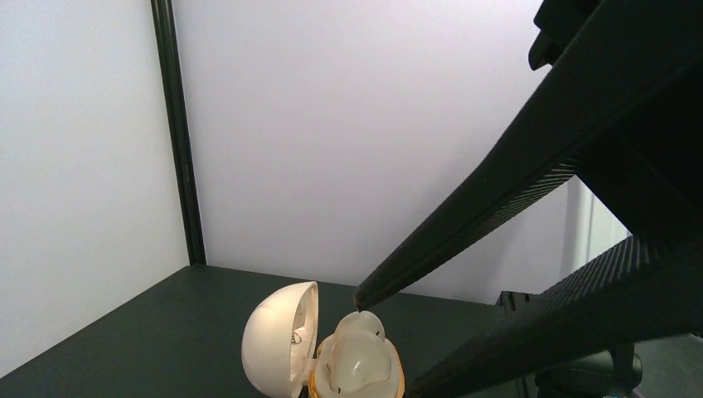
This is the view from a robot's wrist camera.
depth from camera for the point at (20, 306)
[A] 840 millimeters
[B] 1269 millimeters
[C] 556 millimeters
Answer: [C] 556 millimeters
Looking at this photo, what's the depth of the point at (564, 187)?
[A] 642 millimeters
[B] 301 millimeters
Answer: [A] 642 millimeters
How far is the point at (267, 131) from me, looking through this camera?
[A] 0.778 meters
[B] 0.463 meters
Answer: [A] 0.778 meters
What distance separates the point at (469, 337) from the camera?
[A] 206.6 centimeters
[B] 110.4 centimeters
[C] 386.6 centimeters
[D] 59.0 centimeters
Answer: [D] 59.0 centimeters
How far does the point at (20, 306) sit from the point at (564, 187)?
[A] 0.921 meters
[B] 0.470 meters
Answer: [A] 0.921 meters
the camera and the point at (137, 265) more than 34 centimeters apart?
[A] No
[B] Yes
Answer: [B] Yes
